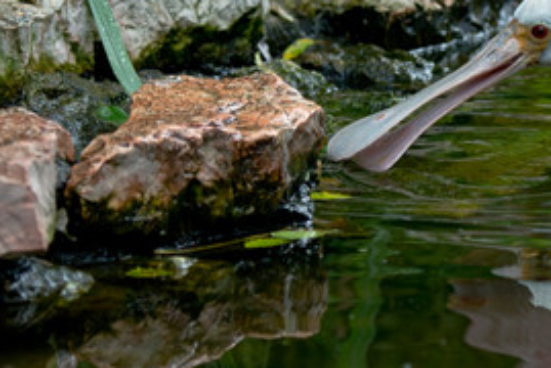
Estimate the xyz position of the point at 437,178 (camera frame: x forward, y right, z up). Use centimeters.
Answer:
(918, 45, 1)

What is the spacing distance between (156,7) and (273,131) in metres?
2.24

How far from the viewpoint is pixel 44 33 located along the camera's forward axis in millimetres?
9363

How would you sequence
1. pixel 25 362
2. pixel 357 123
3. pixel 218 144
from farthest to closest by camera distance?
pixel 357 123 > pixel 218 144 > pixel 25 362

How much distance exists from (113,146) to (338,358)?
1.33 m

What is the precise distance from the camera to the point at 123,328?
23.5ft

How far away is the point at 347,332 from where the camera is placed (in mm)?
6968

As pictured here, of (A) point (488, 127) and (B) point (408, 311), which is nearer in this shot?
(B) point (408, 311)

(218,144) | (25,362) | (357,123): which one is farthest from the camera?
(357,123)

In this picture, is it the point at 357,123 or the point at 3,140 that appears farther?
the point at 357,123

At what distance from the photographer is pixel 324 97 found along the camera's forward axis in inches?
433

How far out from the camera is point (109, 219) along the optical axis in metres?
7.79

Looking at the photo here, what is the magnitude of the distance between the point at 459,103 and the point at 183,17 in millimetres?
1056

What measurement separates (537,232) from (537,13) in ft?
4.29

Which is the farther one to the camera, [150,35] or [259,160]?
[150,35]

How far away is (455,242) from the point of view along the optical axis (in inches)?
318

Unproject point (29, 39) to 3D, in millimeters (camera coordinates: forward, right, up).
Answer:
(9215, -687, 403)

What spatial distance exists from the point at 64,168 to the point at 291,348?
1.25 meters

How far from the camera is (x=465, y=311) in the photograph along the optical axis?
7164mm

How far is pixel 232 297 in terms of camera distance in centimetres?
747

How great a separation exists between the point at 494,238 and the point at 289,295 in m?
0.78

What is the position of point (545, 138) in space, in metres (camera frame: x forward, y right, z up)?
(10.03, 0.82, 0.14)

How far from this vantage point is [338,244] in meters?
8.12
